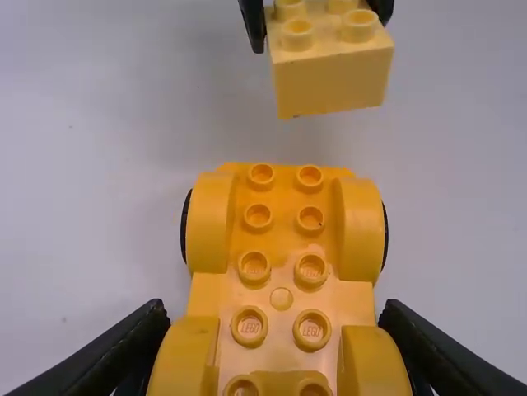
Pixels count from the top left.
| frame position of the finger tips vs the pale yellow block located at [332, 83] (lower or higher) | lower |
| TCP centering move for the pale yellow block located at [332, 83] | right 1.6 centimetres, up 6.3 centimetres |
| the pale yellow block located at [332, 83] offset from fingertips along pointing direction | 2.3 centimetres |
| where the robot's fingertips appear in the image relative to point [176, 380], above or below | above |
